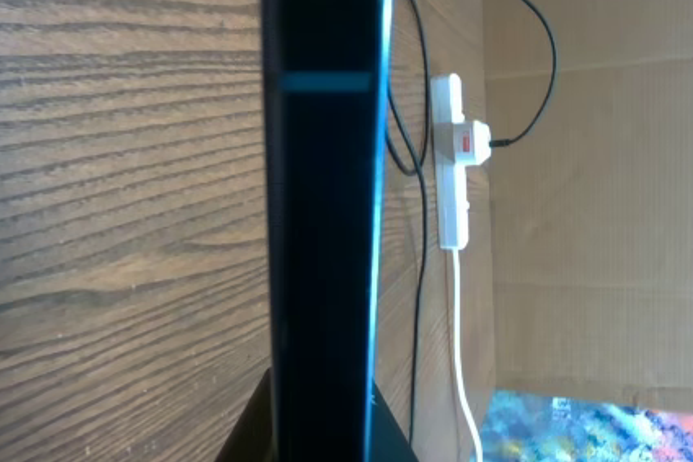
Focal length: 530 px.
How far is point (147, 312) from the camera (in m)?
0.209
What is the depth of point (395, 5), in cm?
50.9
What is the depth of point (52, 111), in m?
0.173
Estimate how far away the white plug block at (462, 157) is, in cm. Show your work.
True span ≈ 20.2 cm
Edge pixels: (458, 77), (467, 243)
Span in pixels = √((467 − 458)² + (243 − 77)²) = 166 px
Depth = focal length × true span / span in pixels = 530 × 20.2 / 166 = 64.5 cm
